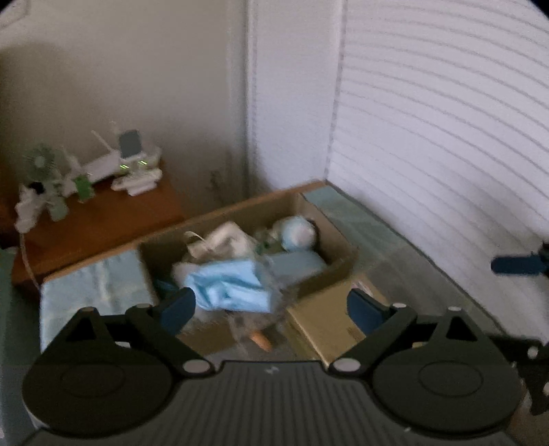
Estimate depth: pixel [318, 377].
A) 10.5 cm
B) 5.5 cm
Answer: B)
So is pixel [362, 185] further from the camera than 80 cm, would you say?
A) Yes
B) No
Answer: B)
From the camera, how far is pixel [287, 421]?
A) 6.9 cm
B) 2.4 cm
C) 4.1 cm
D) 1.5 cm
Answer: C)
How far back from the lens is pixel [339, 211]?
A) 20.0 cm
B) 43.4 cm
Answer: B)
